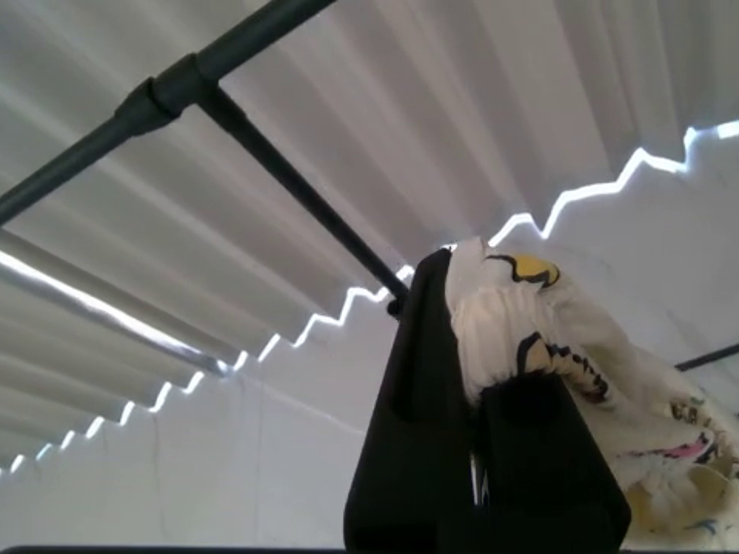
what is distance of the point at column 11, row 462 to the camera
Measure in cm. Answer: 224.8 centimeters.
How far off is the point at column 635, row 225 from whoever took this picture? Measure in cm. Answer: 130.3 centimeters.
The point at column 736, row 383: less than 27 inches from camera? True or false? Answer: False.
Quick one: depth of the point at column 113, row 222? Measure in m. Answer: 1.271 meters.
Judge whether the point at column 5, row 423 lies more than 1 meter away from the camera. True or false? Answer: True.
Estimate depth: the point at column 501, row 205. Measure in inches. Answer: 54.6 inches.
